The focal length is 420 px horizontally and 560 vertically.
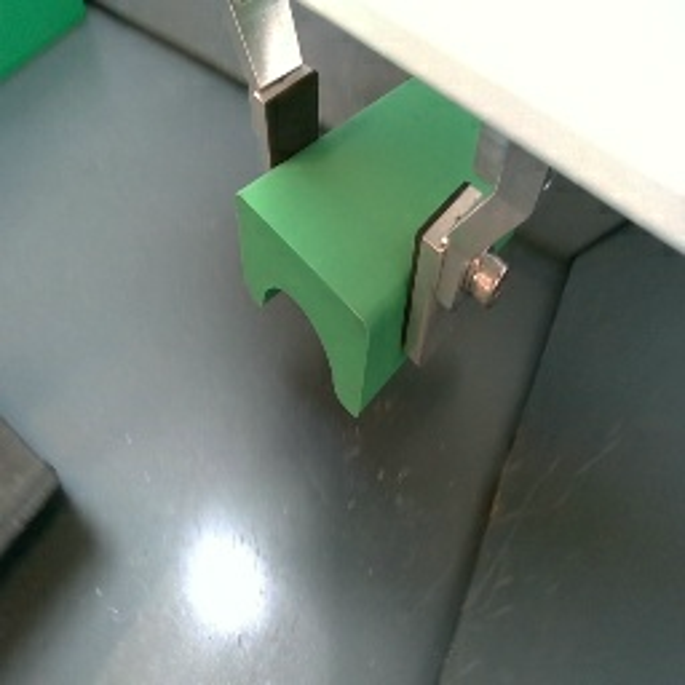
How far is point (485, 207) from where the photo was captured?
10.1cm

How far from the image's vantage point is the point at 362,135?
15.6 cm

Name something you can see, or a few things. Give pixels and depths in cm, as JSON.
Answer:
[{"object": "dark floor", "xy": [188, 402], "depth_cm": 17.8}]

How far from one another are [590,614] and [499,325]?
0.370 feet

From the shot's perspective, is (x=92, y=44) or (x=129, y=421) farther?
(x=92, y=44)

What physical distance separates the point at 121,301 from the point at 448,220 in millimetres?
163

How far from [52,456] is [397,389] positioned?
0.143m

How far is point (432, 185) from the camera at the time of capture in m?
0.142

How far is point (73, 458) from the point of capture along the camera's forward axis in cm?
16.4

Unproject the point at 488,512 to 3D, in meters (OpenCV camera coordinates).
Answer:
(0.060, 0.050, 0.162)

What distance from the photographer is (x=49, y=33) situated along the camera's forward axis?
0.312m

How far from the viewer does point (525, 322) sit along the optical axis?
20.8 centimetres

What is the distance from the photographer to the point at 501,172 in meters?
0.096

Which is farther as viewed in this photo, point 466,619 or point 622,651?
point 466,619

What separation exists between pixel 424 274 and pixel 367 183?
0.139ft

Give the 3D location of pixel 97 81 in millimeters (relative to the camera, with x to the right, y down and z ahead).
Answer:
(-168, -139, 293)

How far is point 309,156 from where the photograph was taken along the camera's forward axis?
0.488 ft

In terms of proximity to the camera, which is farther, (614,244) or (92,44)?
(92,44)
